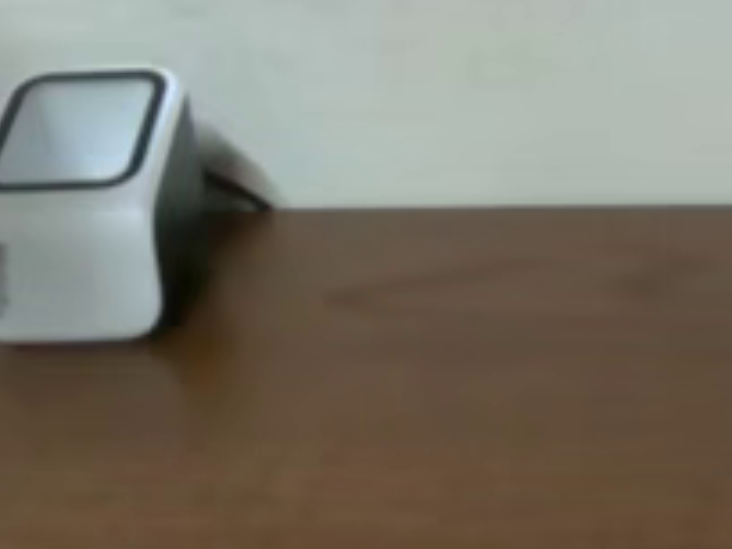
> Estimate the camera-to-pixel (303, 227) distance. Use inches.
~24 inches.
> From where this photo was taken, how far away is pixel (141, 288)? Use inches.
~20 inches.
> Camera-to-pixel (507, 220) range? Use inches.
~24 inches.
